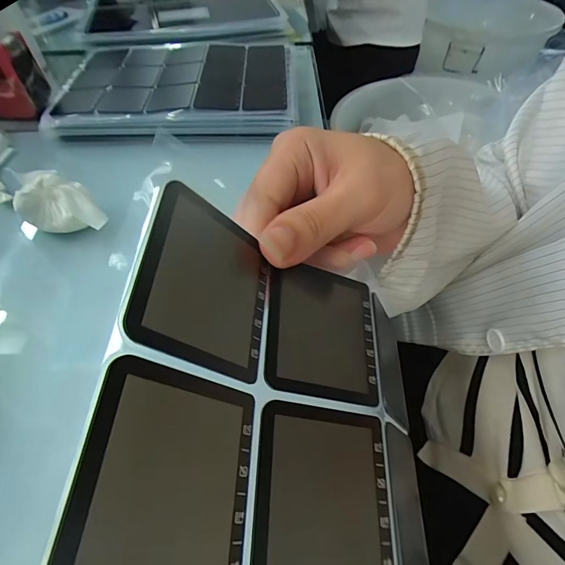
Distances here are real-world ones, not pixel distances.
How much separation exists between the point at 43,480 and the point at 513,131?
141.4cm

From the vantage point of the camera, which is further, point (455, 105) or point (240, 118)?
point (455, 105)

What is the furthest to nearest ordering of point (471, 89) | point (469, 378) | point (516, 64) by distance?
point (516, 64) > point (471, 89) > point (469, 378)

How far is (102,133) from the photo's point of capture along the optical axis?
1.297 feet

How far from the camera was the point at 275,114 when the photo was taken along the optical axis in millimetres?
378

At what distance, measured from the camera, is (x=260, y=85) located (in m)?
0.427

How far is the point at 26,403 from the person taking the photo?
1.134 meters

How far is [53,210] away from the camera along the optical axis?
0.985 ft

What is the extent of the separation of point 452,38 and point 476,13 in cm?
16.3

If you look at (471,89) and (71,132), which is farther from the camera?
(471,89)

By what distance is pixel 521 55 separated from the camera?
45.86 inches

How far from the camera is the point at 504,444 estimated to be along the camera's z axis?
26.5 centimetres

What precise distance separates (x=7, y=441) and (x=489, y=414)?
4.432 ft

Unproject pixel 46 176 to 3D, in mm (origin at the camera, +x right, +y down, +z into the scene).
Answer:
(-196, -88, 299)

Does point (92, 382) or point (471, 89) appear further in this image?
point (92, 382)

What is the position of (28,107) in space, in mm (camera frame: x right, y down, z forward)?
(-302, -207, 428)

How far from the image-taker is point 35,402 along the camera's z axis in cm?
113.9

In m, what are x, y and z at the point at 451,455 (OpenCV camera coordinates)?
(0.135, 0.138, 0.287)

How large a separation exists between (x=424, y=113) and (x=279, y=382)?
986 millimetres

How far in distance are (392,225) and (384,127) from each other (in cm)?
87.3

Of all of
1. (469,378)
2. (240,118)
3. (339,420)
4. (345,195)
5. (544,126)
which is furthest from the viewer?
(240,118)

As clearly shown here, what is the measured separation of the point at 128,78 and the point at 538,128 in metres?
0.473

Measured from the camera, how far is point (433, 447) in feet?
1.003
